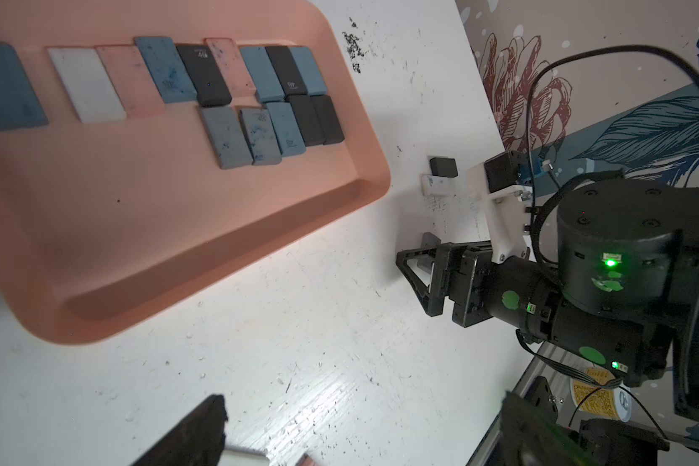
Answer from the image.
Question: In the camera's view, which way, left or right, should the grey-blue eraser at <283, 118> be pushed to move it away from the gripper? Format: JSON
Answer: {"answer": "left"}

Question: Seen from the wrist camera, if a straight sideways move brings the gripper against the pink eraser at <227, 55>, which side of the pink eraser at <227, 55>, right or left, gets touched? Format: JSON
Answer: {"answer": "right"}

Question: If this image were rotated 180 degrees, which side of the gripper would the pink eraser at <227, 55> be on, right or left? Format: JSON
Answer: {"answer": "right"}

